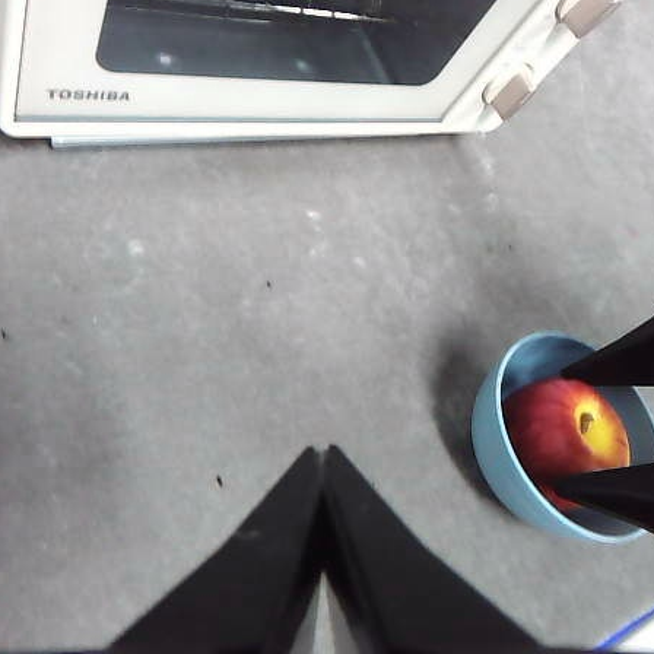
alignment move for the blue strip at column 638, row 624? Answer in meters. Go 0.188 m right and 0.249 m down.
What is the distance that the fingertips are from the apple? Answer in meters. Close to 0.274 m.
How far apart sideways are the gripper tips and the bowl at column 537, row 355, and in what direction? Answer in meters. 0.131 m right, roughly.
how far in front of the tool tip is the bowl, along the approach
Answer in meters. About 0.267 m along the axis.
How far off is the blue strip at column 638, row 624 from whoever took this picture? Answer in meters. Somewhere near 0.399 m.
